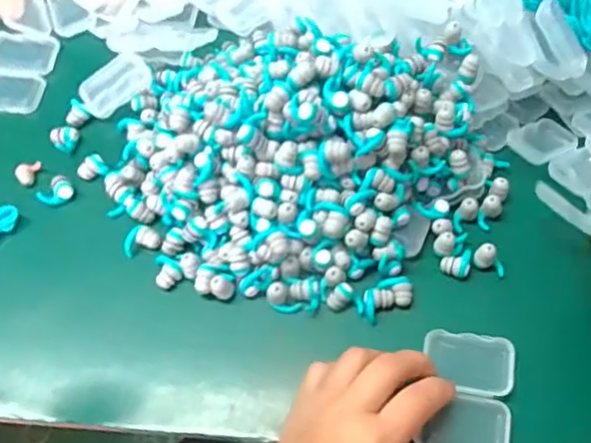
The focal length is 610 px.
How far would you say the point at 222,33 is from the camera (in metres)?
0.526

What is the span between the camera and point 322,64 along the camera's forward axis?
39.7 centimetres

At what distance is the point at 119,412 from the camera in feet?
1.254

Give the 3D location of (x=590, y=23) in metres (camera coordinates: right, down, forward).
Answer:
(0.211, -0.141, 0.419)

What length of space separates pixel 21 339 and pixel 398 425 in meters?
0.264

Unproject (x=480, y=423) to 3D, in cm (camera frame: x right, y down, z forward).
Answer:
(11.1, 12.1, 35.0)

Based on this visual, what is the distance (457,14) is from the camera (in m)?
0.432

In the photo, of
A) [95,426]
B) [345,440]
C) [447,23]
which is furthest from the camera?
[447,23]

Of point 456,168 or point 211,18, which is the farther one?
point 211,18

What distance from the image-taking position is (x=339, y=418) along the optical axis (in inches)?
12.37

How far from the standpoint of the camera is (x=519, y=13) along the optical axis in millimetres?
424

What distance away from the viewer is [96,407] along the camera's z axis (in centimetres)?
38.3

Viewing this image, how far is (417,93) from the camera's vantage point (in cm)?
40.8

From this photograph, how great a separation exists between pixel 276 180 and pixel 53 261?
6.82 inches

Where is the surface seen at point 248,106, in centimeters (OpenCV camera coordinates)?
(-2.9, -7.3, 39.9)

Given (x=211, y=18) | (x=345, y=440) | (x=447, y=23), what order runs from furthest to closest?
(x=211, y=18)
(x=447, y=23)
(x=345, y=440)

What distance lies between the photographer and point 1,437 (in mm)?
1127

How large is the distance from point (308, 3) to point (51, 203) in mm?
240

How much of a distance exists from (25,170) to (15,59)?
0.406 feet

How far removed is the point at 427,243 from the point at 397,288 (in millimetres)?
44

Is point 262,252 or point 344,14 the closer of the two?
point 262,252

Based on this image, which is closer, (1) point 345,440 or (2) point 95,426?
(1) point 345,440

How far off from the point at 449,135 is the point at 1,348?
33.1 cm
